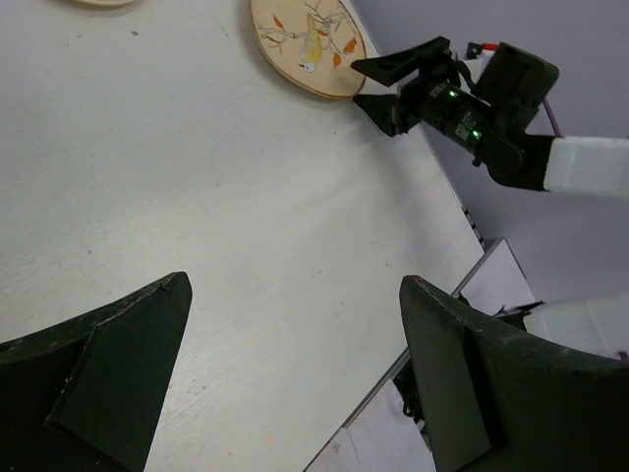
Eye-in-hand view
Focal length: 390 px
Question: Please identify which of the spot at [362, 333] and the spot at [490, 349] is nearest the camera.
Answer: The spot at [490, 349]

Question: In the actual world, the spot at [490, 349] is how far from the spot at [53, 394] (millimetres)? Roughly is fine.
Answer: 85mm

Question: Tell me the distance from the viewpoint to the spot at [605, 175]. In millimetres, please. Roughly is fine.
Answer: 361mm

